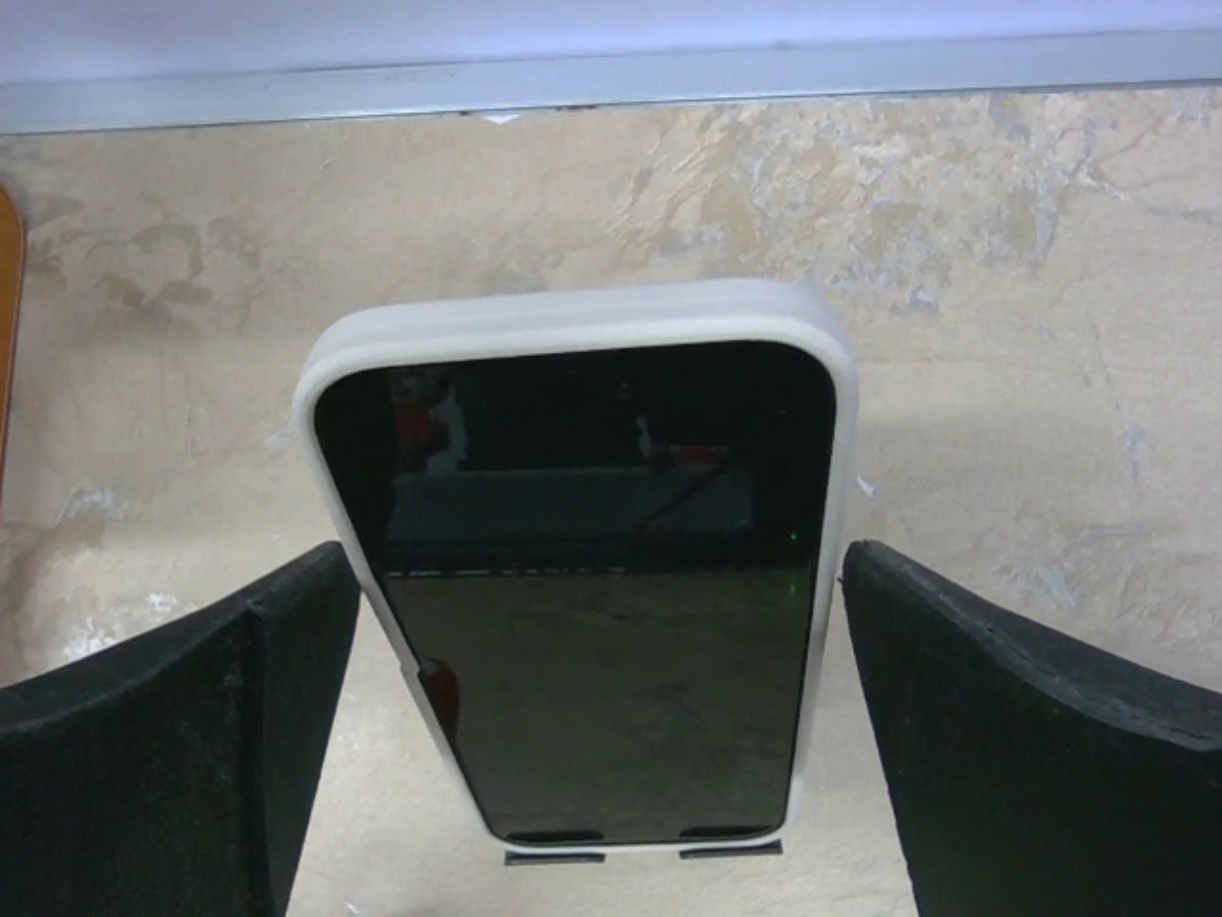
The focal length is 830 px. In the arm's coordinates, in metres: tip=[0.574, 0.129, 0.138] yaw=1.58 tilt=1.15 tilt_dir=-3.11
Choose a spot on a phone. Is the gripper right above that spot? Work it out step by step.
Phone: at (579, 444)
Spot straight below the gripper: (600, 556)
Gap right in the image: about 0.000 m
Gap up in the image: about 0.009 m
Image right, in the arm's axes = (cos(yaw), sin(yaw)) = (cos(1.58), sin(1.58)) = (-0.009, 1.000)
Image up, in the arm's axes = (-sin(yaw), cos(yaw)) = (-1.000, -0.009)
Move = gap right * image right + gap up * image up = 0.000 * (-0.009, 1.000) + 0.009 * (-1.000, -0.009) = (-0.009, 0.000) m
New position = tip + move = (0.574, 0.129) + (-0.009, 0.000) = (0.565, 0.129) m
Length of the move = sqrt((-0.009)^2 + 0.000^2) = 0.009 m
Lined up (within 0.02 m)? 0.009 < 0.02, so yes
